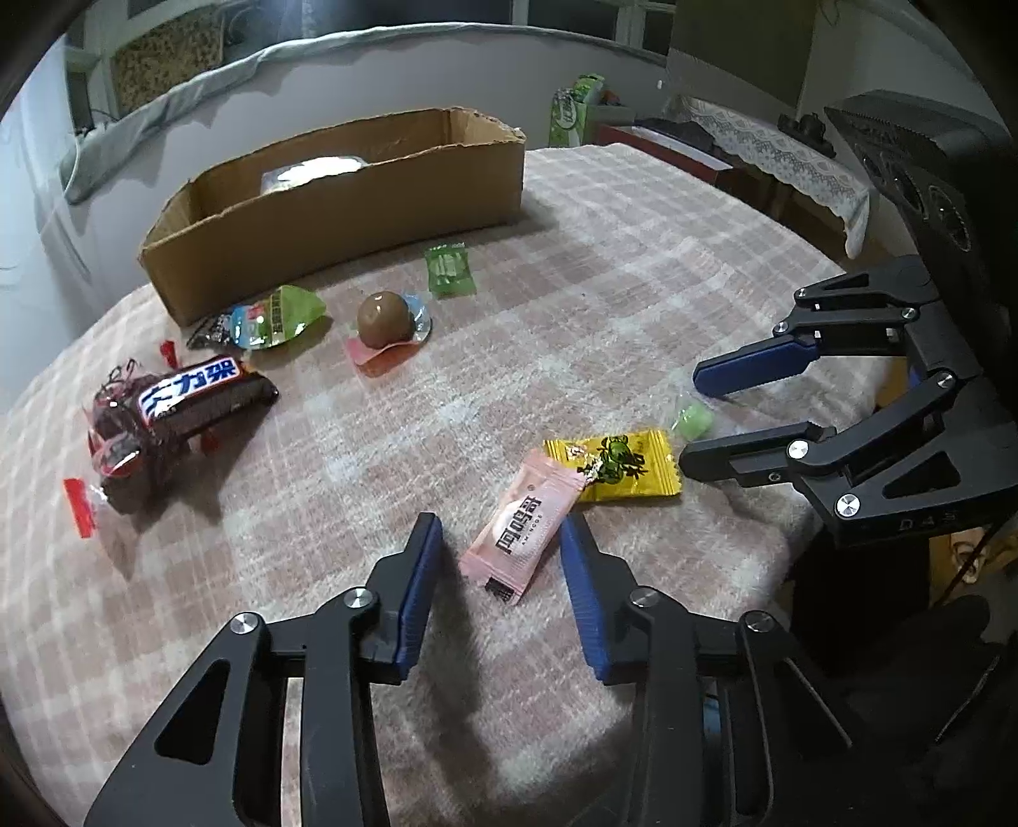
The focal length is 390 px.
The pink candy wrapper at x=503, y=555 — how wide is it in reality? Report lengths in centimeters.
Somewhere near 2 centimeters.
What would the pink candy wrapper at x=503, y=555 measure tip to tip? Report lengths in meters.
Roughly 0.05 meters at its longest.
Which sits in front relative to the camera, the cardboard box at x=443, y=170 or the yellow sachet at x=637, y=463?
The yellow sachet sits closer.
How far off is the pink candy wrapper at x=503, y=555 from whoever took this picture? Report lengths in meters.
Looks like 0.12 meters.
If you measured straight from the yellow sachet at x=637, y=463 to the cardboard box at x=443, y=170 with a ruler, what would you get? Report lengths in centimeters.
About 19 centimeters.
